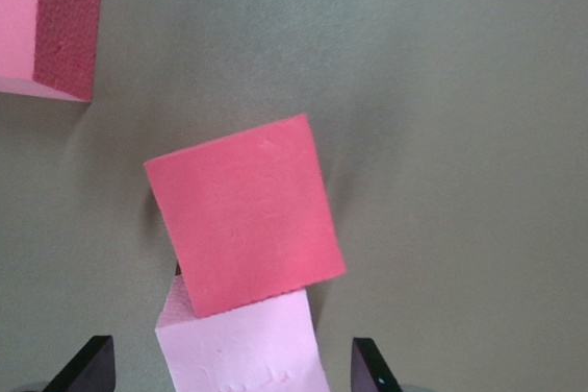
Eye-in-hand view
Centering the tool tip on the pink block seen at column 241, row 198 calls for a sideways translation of 5 millimetres to the right.
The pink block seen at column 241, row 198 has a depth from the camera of 145 millimetres.
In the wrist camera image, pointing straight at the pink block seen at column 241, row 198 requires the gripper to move up.
